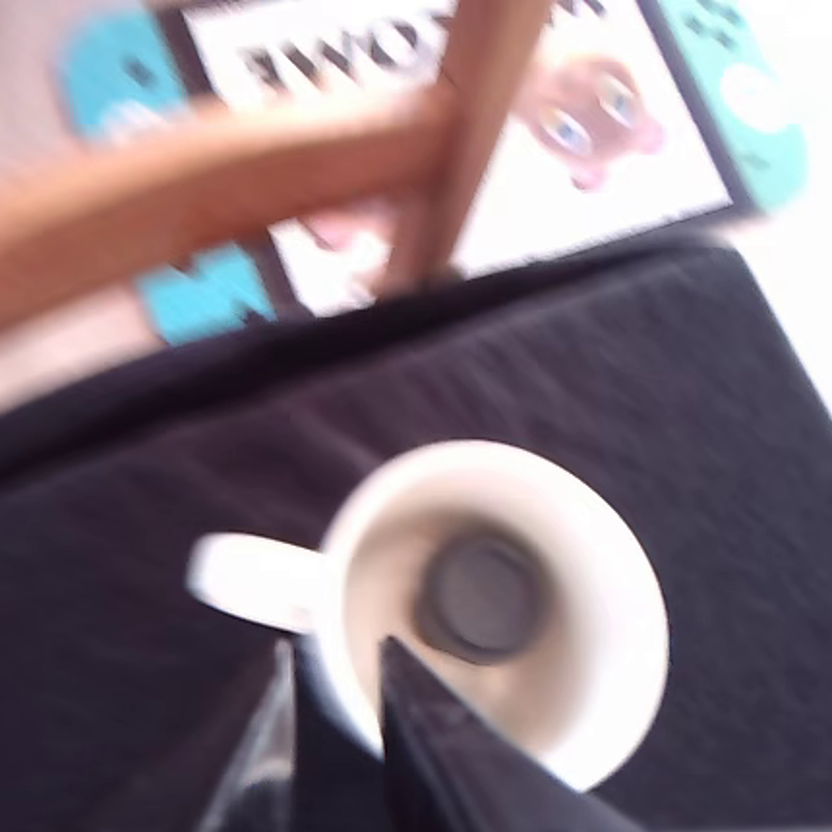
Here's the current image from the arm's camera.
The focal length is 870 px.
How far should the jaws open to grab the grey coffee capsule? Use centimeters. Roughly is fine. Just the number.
3

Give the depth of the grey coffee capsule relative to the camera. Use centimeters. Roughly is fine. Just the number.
24

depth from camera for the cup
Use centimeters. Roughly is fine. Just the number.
21

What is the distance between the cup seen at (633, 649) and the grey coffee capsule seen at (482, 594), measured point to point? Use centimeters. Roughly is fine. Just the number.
4

